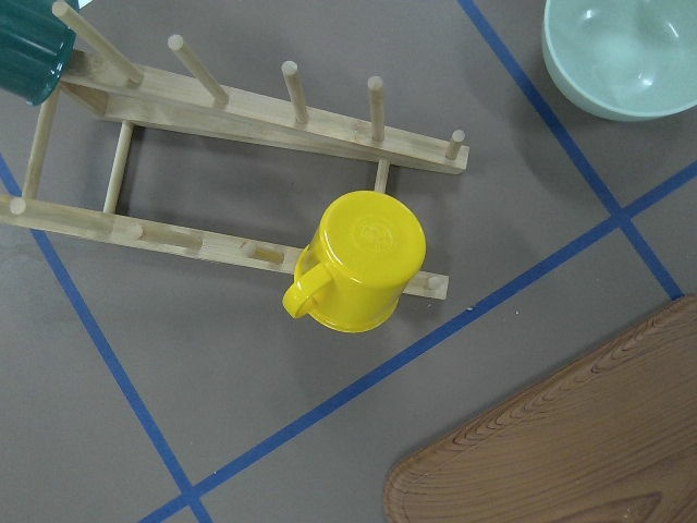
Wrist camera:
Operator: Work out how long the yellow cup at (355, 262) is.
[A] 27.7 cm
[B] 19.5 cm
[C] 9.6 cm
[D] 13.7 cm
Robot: C
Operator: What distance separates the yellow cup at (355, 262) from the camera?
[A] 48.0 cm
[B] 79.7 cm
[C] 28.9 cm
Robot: C
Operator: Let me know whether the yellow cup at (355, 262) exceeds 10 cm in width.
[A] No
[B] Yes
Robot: A
